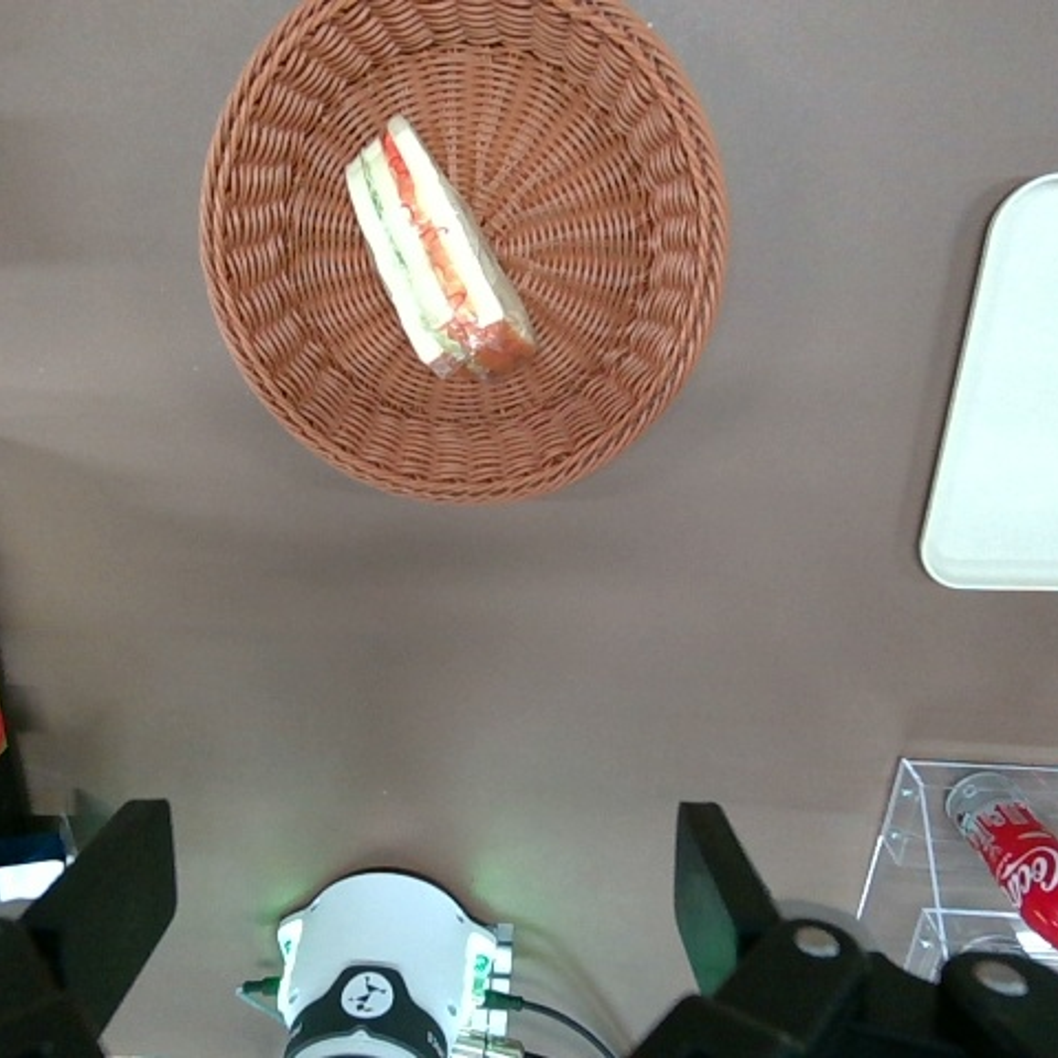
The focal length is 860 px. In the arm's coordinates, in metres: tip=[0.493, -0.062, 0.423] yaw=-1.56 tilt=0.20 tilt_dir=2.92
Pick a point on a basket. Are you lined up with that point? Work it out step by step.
Basket: at (600, 397)
Going straight down, the gripper lands at: (502, 395)
Error right in the image ~ 0.061 m
Error up in the image ~ 0.002 m
Image right, in the arm's axes = (cos(yaw), sin(yaw)) = (cos(-1.56), sin(-1.56)) = (0.011, -1.000)
Image up, in the arm's axes = (-sin(yaw), cos(yaw)) = (1.000, 0.011)
Move = error right * image right + error up * image up = 0.061 * (0.011, -1.000) + 0.002 * (1.000, 0.011) = (0.003, -0.061) m
Goal = tip + move = (0.493, -0.062) + (0.003, -0.061) = (0.496, -0.123) m
Distance to move = sqrt(0.003**2 + (-0.061)**2) = 0.061 m
Lined up (within 0.02 m)? 0.061 >= 0.02, so no
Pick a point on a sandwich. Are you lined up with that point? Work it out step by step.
Sandwich: at (435, 252)
Going straight down, the gripper lands at: (502, 395)
Error right in the image ~ -0.031 m
Error up in the image ~ 0.090 m
Image right, in the arm's axes = (cos(yaw), sin(yaw)) = (cos(-1.56), sin(-1.56)) = (0.011, -1.000)
Image up, in the arm's axes = (-sin(yaw), cos(yaw)) = (1.000, 0.011)
Move = error right * image right + error up * image up = -0.031 * (0.011, -1.000) + 0.090 * (1.000, 0.011) = (0.090, 0.032) m
Goal = tip + move = (0.493, -0.062) + (0.090, 0.032) = (0.583, -0.030) m
Distance to move = sqrt(0.090**2 + 0.032**2) = 0.096 m
Lined up (within 0.02 m)? 0.096 >= 0.02, so no
